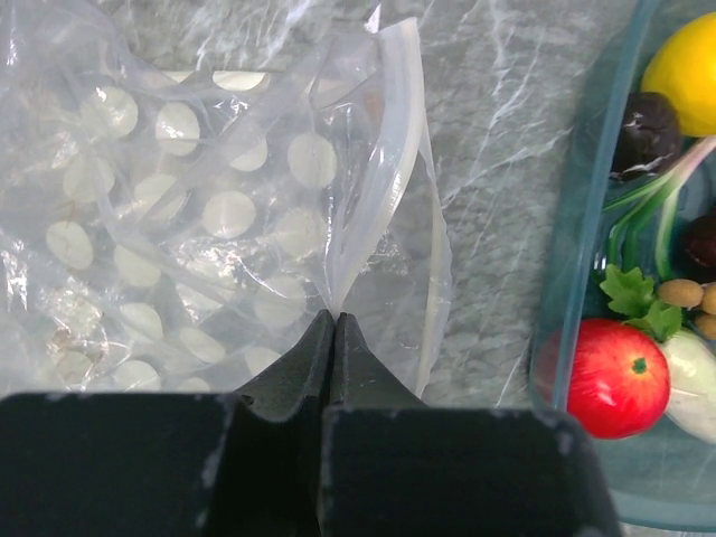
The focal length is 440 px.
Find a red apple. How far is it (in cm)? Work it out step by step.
Pixel: (620, 385)
Edge pixels: (611, 437), (629, 327)
Size in the image = √((629 − 611)² + (437 − 327)²) = 111 px
Real size ≈ 7.2 cm
Distance = focal length × real size / size in the image = 440 × 7.2 / 111 = 28.5 cm
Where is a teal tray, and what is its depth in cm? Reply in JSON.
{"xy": [660, 470], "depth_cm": 37.6}
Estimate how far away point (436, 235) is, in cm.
31.2
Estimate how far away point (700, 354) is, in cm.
29.6
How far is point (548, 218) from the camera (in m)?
0.329
